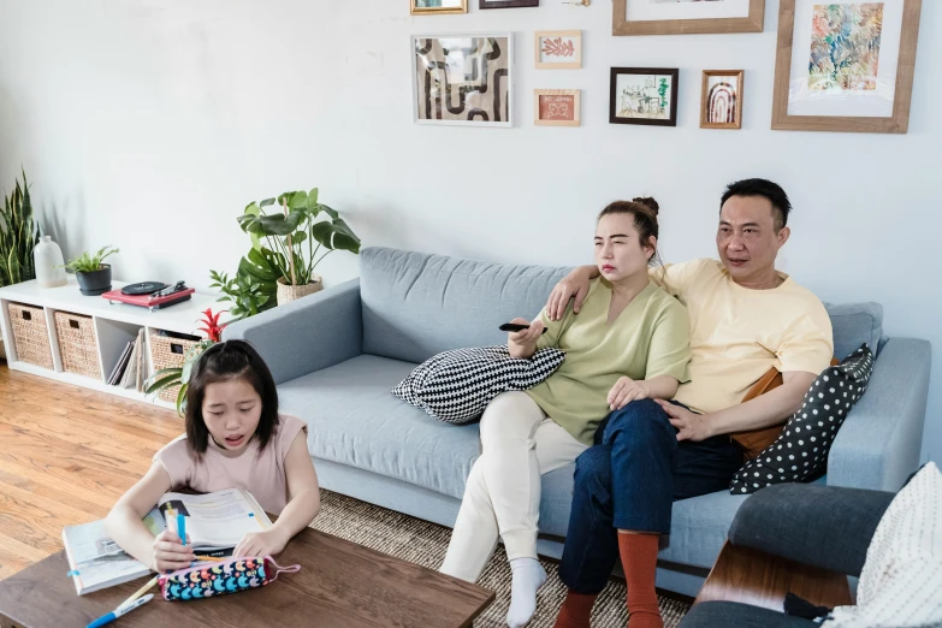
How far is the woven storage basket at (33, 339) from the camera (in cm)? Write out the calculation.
Edges: (9, 302), (52, 368)
Actual size ~ 37.8 cm
Size in the image = sqrt((52 - 9)**2 + (368 - 302)**2) = 79 px
Focal length ~ 870 px
Depth = focal length * actual size / size in the image = 870 * 37.8 / 79 = 416.3 cm
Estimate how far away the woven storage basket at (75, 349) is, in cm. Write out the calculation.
Edges: (54, 312), (101, 378)
Actual size ~ 37.8 cm
Size in the image = sqrt((101 - 54)**2 + (378 - 312)**2) = 81 px
Depth = focal length * actual size / size in the image = 870 * 37.8 / 81 = 406.0 cm
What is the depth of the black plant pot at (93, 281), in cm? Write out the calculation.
Edges: (75, 277), (111, 277)
Actual size ~ 16.4 cm
Size in the image = 111 - 75 = 36 px
Depth = focal length * actual size / size in the image = 870 * 16.4 / 36 = 396.3 cm
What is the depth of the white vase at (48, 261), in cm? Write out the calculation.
Edges: (43, 235), (54, 287)
Actual size ~ 25.1 cm
Size in the image = sqrt((54 - 43)**2 + (287 - 235)**2) = 53 px
Depth = focal length * actual size / size in the image = 870 * 25.1 / 53 = 412.0 cm
